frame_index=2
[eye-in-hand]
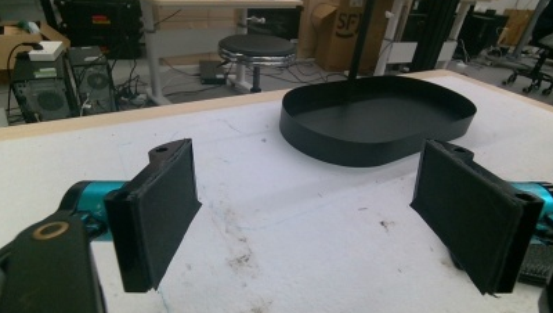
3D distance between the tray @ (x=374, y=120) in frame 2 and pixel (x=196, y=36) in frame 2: 162.8 cm
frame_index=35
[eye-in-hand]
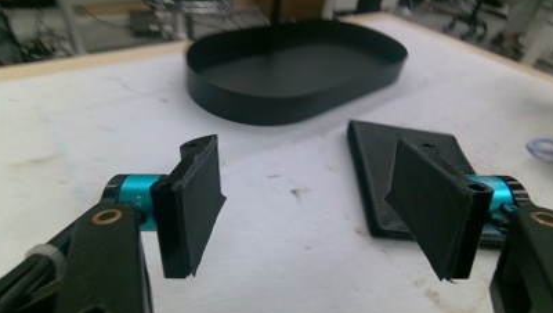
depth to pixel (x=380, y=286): 16.9 cm
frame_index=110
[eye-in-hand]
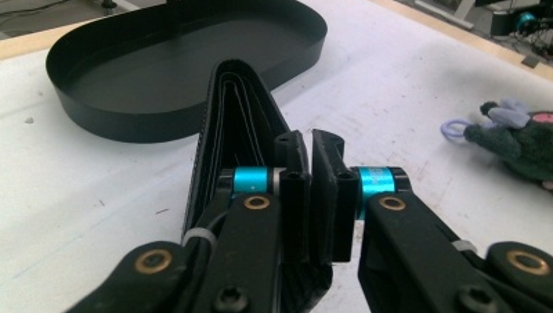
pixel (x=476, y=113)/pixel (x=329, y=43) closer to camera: pixel (x=476, y=113)
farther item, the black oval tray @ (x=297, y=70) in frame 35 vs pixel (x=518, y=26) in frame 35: pixel (x=518, y=26) in frame 35
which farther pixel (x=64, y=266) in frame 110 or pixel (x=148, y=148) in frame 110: pixel (x=148, y=148) in frame 110
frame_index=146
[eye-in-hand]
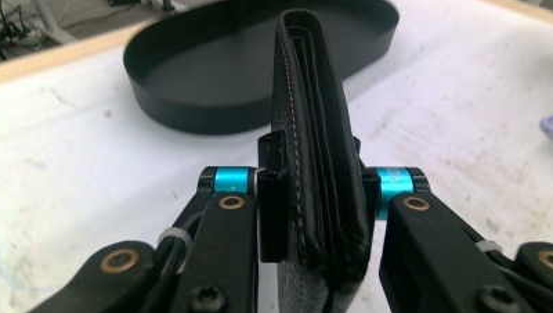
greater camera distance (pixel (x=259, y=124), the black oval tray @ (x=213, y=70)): the black oval tray @ (x=213, y=70)
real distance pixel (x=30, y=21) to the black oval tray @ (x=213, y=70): 175.6 cm
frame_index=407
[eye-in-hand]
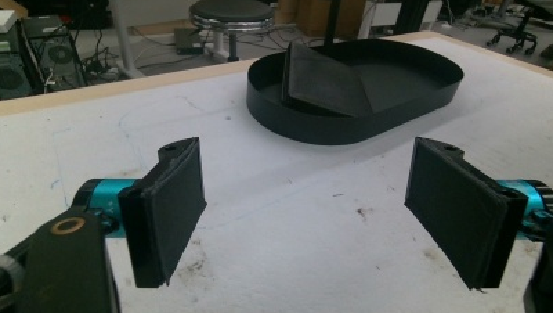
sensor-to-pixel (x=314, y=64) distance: 33.8 cm
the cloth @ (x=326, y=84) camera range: 31.7 cm
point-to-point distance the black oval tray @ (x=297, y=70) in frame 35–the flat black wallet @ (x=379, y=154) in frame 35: 17.5 cm
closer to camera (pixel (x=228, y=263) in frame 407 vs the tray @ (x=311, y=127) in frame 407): pixel (x=228, y=263) in frame 407
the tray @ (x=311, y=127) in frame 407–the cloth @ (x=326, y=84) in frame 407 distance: 7.4 cm
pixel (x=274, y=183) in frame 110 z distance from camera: 8.5 cm
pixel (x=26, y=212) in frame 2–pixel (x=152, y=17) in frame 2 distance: 164.7 cm
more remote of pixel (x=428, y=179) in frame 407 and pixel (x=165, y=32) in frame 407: pixel (x=165, y=32) in frame 407
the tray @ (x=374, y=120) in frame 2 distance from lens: 41.6 cm
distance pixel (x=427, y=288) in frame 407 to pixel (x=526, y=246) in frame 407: 9.0 cm
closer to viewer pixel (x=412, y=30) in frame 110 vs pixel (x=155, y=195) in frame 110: pixel (x=155, y=195) in frame 110
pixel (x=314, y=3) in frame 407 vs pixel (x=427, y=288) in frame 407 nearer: pixel (x=427, y=288) in frame 407
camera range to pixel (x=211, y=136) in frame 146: 22.8 cm
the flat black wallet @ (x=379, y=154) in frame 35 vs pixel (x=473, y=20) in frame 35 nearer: the flat black wallet @ (x=379, y=154) in frame 35
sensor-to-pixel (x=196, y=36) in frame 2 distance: 177.5 cm
